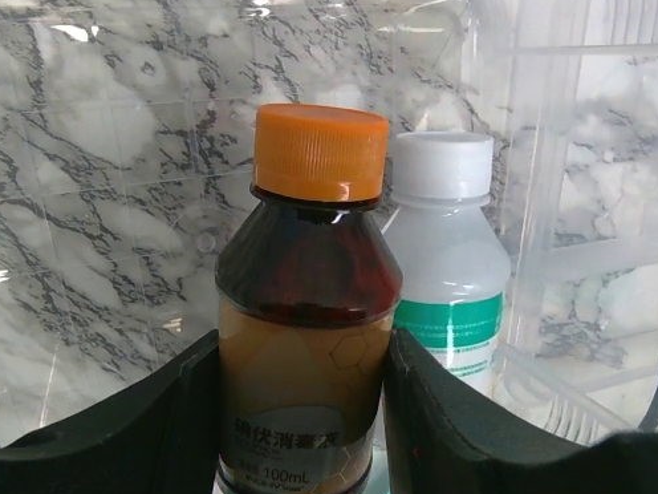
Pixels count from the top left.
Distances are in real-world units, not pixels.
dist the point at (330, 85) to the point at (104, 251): 9 cm
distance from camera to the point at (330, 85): 16 cm
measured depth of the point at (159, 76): 15 cm
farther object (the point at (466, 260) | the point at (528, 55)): the point at (528, 55)
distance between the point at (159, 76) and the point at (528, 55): 13 cm
